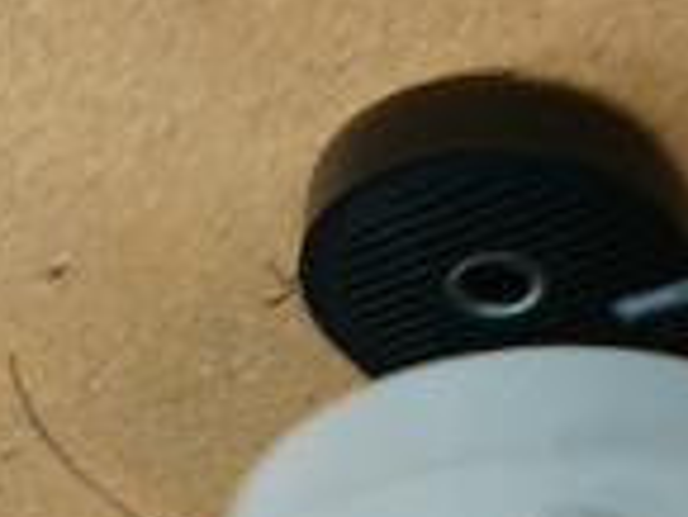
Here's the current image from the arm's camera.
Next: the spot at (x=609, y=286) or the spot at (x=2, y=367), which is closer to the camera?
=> spot at (x=609, y=286)
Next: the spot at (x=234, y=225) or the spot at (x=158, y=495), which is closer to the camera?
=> spot at (x=234, y=225)
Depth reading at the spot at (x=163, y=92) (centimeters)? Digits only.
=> 42.4
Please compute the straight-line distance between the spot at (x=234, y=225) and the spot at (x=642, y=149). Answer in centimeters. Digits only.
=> 13.4
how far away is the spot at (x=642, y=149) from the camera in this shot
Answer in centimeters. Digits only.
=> 40.3
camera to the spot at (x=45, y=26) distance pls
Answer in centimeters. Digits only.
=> 41.0
